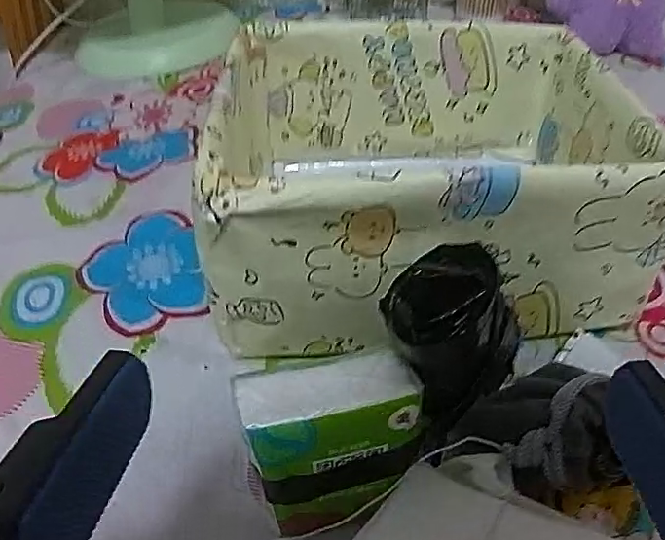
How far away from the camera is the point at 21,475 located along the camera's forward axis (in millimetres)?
78

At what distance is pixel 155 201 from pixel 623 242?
0.266 metres

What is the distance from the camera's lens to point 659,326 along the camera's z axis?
0.886 feet

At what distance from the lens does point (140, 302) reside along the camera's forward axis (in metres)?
0.295

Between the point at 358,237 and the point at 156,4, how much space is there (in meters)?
0.425

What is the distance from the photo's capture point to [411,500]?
0.173 meters

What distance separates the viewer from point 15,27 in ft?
1.938

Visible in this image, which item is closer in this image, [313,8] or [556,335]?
[556,335]

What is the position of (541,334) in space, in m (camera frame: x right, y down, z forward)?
(0.096, 0.031, 0.265)

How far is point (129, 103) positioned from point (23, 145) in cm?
9.5

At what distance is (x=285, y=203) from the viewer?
0.198 m

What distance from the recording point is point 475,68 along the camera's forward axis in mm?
323

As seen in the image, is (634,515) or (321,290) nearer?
(634,515)

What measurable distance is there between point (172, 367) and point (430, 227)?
0.134 meters

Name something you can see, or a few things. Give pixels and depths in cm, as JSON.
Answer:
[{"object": "green tissue pack", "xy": [335, 437], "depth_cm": 17.2}, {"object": "pale yellow cartoon-print fabric box", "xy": [437, 184], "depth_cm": 19.9}, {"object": "black crumpled plastic bag", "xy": [452, 320], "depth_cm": 16.5}]

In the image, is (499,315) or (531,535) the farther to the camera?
(499,315)

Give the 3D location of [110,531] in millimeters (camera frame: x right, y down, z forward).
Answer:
(-86, 103, 205)

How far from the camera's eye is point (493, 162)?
0.360 meters
